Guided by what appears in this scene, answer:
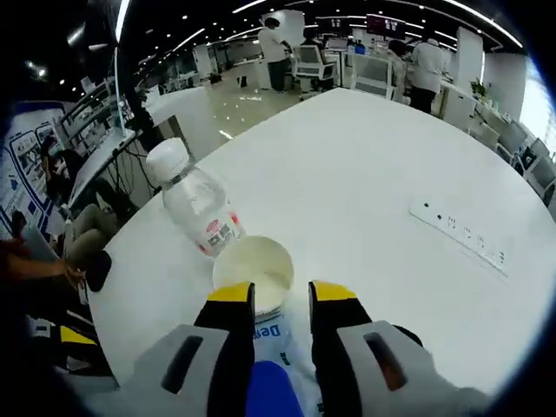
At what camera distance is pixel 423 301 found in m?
0.155

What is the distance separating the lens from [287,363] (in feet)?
0.455

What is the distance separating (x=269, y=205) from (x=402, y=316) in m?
0.253

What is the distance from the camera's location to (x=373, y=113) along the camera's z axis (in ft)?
1.626

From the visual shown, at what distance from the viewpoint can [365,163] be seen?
0.333 metres

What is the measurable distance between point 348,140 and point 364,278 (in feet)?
1.050

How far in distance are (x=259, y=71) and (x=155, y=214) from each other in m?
4.221

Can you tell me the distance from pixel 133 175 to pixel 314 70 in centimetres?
255.3

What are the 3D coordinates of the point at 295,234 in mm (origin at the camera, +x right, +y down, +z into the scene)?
(21, 39, 254)

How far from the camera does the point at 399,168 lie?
0.313 m

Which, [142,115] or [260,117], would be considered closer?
[142,115]

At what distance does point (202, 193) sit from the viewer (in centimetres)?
13.9

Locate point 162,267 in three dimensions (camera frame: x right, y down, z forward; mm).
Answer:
(-191, 99, 240)

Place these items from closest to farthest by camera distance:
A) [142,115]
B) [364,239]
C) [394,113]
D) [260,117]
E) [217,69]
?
[364,239] → [142,115] → [394,113] → [260,117] → [217,69]

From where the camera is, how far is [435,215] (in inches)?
9.09

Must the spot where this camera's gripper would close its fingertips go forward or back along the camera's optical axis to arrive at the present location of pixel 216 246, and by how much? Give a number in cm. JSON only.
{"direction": "forward", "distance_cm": 3.6}

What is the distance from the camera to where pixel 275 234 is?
257 millimetres

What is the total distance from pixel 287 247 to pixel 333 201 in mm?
104

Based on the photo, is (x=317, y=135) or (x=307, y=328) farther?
(x=317, y=135)

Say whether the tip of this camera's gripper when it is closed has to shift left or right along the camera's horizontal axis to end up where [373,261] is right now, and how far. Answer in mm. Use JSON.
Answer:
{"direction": "right", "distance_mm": 108}

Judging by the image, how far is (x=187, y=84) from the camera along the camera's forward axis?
4.151 m

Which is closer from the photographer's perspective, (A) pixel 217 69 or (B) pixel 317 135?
(B) pixel 317 135

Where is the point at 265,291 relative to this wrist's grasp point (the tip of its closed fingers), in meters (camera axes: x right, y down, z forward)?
(-0.025, 0.020, 0.021)

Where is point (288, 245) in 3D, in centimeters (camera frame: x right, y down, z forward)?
(1.1, 5.3, 24.3)

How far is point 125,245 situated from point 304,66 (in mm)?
2850

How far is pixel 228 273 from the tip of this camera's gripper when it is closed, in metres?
0.067

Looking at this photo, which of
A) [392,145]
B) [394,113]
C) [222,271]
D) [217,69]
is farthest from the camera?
[217,69]
